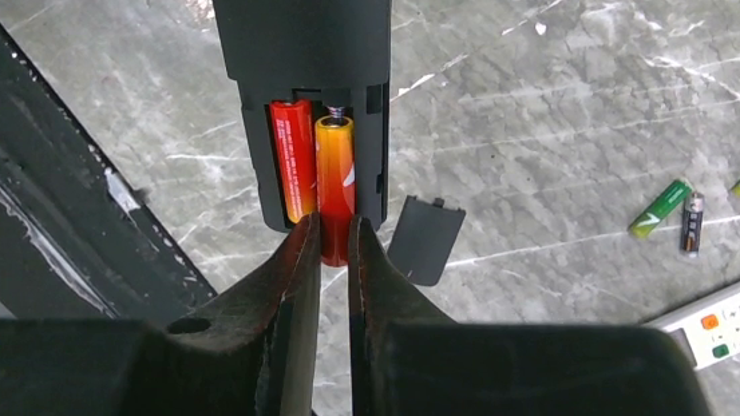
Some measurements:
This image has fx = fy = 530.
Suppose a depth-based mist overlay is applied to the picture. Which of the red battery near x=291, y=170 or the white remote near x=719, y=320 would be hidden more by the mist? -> The white remote
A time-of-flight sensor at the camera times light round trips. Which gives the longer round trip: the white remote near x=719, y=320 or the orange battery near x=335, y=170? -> The white remote
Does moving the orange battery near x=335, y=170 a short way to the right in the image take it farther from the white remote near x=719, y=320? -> No
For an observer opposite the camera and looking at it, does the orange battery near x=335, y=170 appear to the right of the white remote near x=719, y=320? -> Yes
